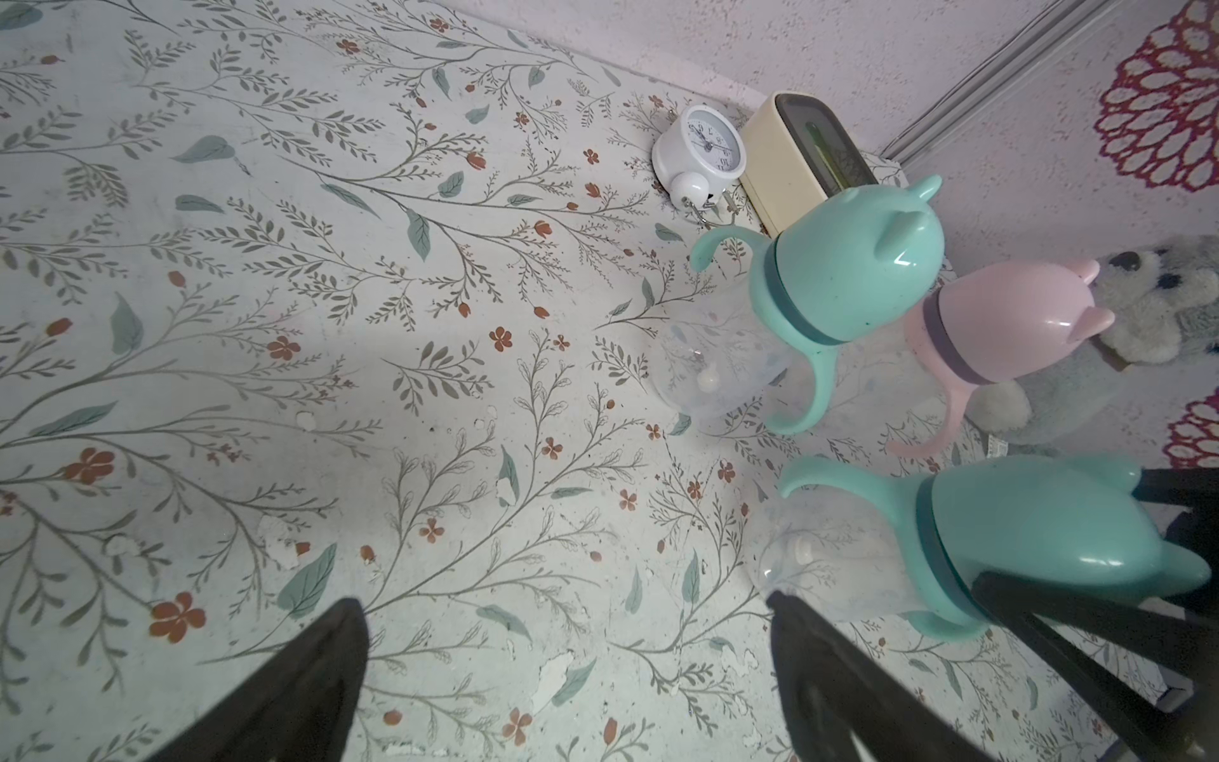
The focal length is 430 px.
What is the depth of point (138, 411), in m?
0.201
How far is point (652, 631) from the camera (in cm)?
25.7
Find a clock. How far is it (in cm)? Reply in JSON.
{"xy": [700, 149], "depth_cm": 40.2}
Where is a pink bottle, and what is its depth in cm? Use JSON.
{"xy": [1013, 315], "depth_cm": 25.3}
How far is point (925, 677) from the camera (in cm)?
32.7
